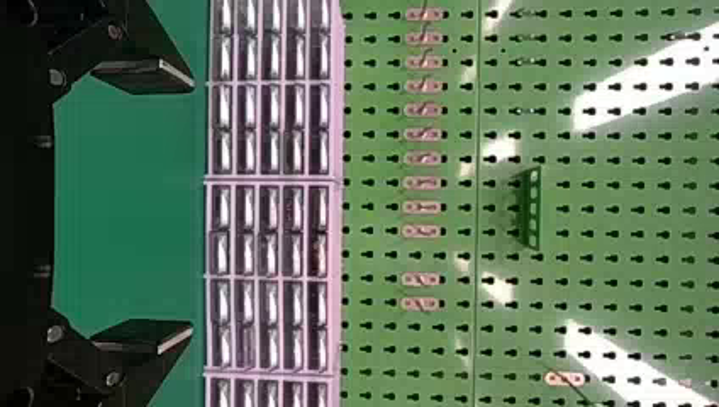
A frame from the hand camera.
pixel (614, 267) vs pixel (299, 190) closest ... pixel (299, 190)
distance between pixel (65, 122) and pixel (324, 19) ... 16.3 inches
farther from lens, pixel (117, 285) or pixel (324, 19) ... pixel (324, 19)
